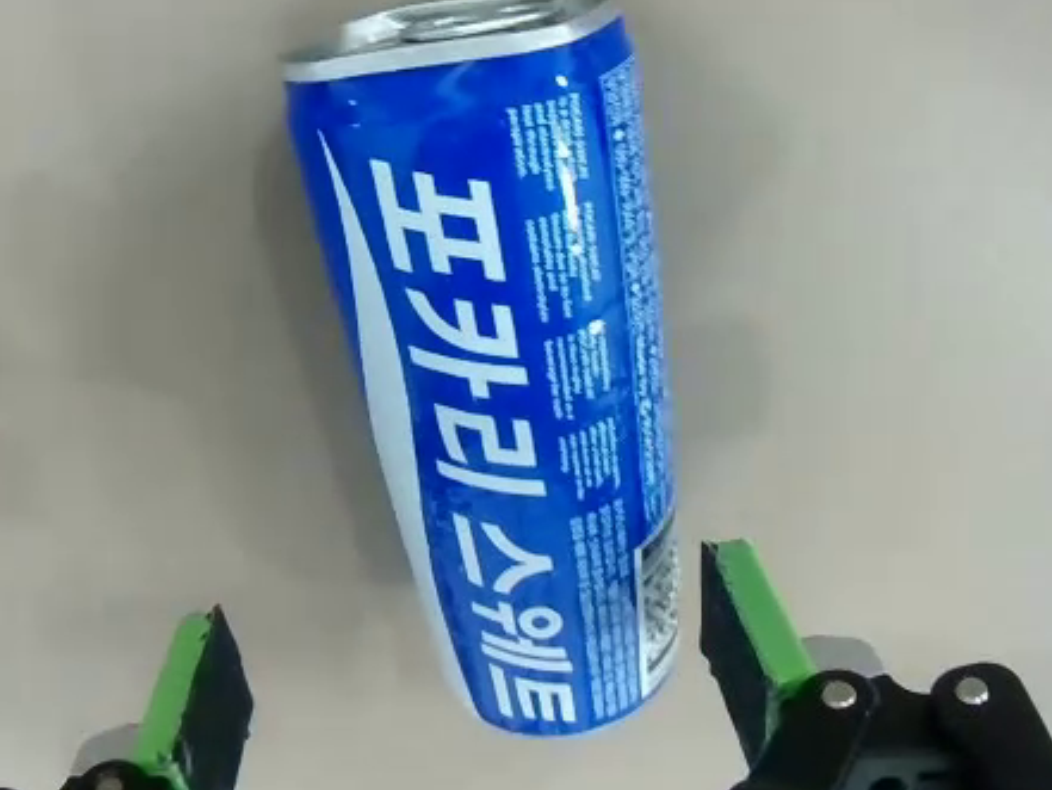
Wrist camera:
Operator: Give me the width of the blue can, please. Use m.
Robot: 0.047m or so.
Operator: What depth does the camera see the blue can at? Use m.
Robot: Roughly 0.105m.
